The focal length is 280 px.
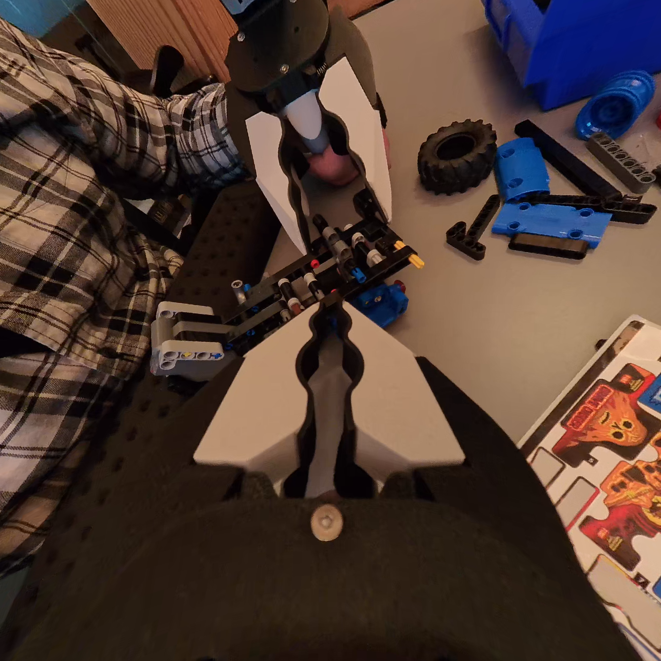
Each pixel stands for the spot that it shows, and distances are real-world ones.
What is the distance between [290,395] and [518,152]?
23.9 cm

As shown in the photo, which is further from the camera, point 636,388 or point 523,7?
point 523,7

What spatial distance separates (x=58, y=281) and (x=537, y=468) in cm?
32.2

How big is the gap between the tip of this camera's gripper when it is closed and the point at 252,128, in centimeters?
13.8

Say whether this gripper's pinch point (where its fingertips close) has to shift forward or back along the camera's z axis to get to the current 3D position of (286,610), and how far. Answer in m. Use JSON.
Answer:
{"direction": "back", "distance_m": 0.112}

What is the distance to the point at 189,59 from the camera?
47.3 centimetres

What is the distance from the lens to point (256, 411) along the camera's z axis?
2.95 inches

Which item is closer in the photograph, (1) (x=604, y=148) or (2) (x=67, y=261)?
(1) (x=604, y=148)

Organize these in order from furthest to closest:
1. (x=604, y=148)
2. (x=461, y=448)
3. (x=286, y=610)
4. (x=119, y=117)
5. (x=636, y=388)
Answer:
(x=119, y=117)
(x=604, y=148)
(x=636, y=388)
(x=461, y=448)
(x=286, y=610)

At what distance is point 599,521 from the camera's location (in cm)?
11.5

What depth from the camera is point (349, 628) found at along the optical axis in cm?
3.8

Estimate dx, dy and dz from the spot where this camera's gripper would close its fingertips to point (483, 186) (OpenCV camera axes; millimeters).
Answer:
(117, -95, 60)

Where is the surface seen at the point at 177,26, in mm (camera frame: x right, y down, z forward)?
(-241, -480, 437)

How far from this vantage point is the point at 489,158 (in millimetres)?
198

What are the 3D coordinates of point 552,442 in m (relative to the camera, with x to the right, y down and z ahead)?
(0.106, 0.053, 0.132)

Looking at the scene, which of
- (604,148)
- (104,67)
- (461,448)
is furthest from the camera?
(104,67)

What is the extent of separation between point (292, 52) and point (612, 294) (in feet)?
0.773

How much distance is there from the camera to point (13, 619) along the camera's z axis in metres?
0.181

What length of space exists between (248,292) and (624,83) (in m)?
0.264

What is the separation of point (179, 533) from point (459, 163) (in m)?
0.246

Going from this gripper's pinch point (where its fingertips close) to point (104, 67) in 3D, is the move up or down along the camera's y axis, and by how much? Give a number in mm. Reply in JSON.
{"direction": "up", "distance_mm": 1741}

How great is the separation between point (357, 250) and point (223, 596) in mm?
157

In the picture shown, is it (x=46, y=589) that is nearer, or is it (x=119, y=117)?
(x=46, y=589)

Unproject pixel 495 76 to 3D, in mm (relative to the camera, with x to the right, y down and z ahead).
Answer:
(155, -238, 260)

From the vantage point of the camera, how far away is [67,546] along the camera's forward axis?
0.622ft

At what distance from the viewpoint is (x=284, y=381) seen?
0.084 m

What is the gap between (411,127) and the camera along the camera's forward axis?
0.276 metres
